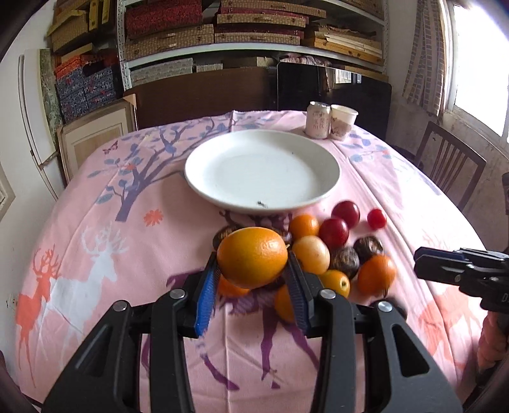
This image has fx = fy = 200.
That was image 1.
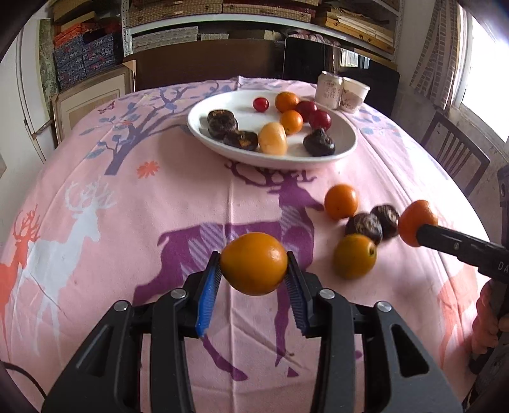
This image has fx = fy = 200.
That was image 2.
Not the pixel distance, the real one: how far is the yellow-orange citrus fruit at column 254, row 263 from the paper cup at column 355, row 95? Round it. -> Roughly 0.47 m.
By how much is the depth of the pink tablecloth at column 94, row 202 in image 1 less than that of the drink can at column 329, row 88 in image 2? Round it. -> 0.09 m.
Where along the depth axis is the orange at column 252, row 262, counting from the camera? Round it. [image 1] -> Roughly 0.10 m.
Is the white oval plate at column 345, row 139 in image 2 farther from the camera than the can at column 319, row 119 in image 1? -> No.
